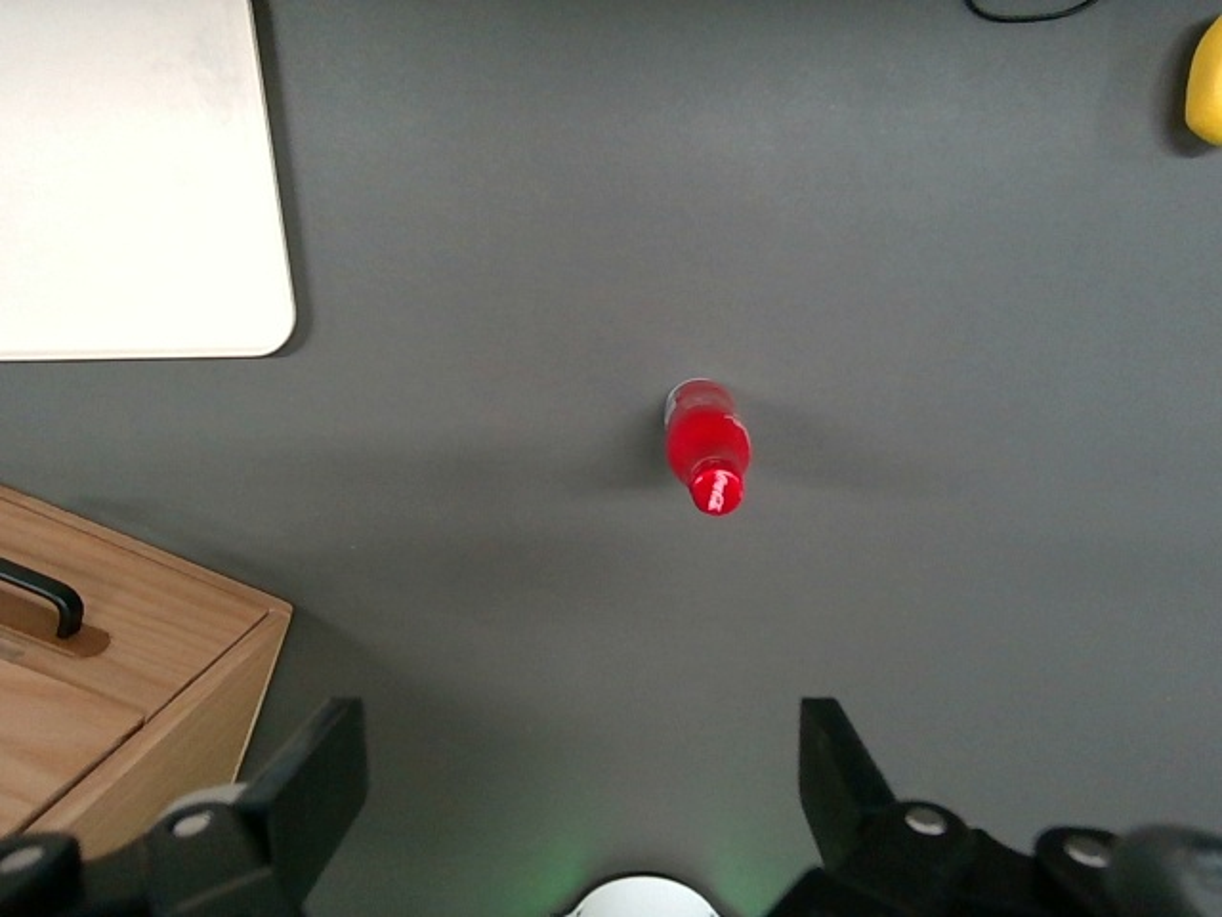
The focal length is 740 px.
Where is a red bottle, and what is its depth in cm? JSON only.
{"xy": [707, 455], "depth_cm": 41.1}
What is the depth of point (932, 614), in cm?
61.2
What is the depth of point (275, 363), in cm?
57.1
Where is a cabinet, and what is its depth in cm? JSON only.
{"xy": [132, 660], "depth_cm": 50.3}
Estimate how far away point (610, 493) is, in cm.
59.2
